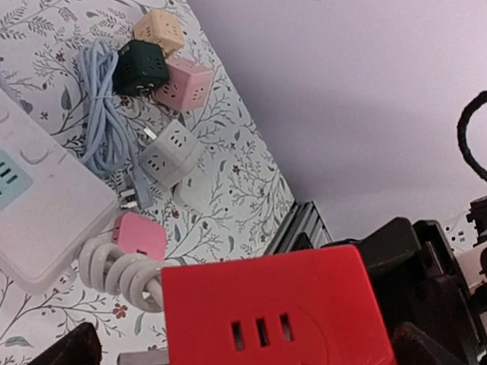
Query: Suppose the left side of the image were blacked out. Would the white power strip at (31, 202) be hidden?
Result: Yes
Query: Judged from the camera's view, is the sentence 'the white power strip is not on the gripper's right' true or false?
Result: True
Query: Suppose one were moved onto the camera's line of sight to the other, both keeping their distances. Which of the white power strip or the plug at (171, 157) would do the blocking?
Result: The white power strip
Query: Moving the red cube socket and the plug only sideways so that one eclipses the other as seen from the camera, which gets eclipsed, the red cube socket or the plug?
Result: The plug
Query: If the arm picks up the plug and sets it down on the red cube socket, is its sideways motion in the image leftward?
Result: No
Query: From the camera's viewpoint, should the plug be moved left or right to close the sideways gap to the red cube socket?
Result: Right
